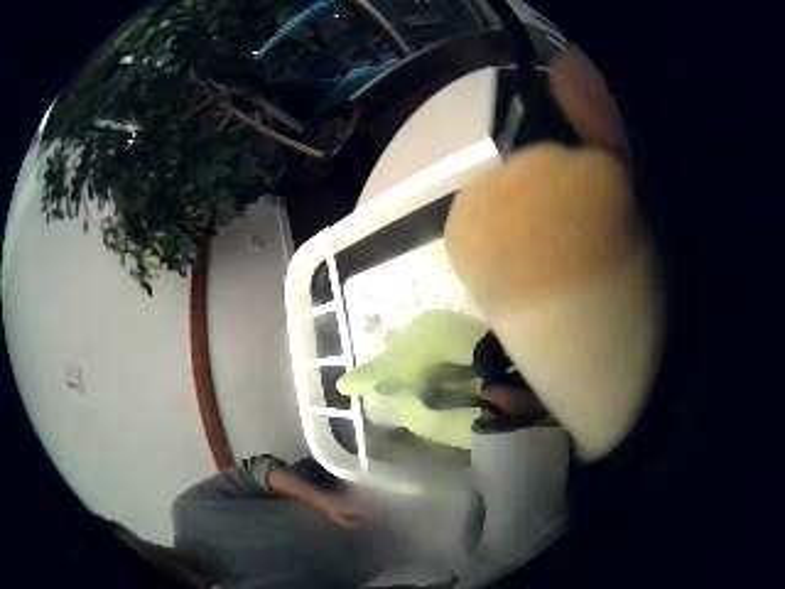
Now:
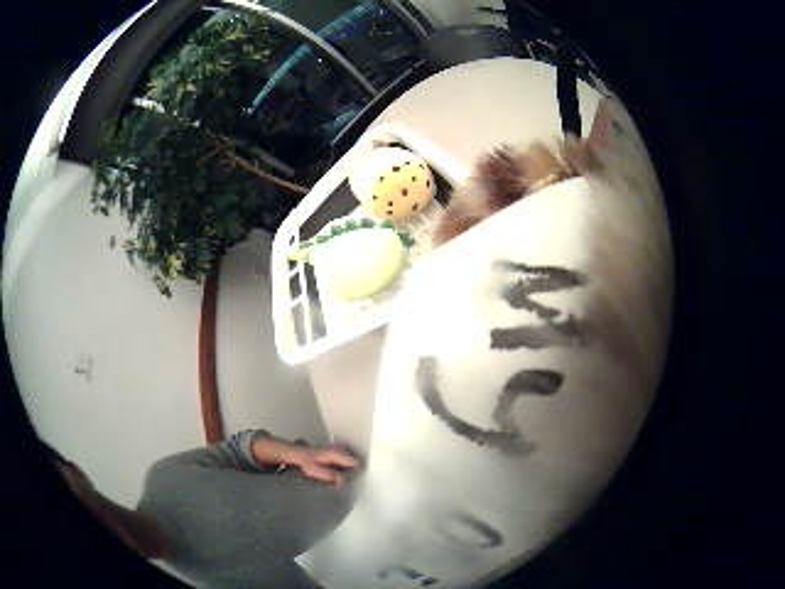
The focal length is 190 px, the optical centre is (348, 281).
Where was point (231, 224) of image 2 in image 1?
[221, 204]
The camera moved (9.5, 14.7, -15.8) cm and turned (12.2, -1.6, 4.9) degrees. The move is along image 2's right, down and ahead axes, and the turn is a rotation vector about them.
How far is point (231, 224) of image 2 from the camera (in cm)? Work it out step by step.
Match in image 1: (221, 204)
Lens distortion: too large to triangulate
Depth by eye: about 69.7 cm
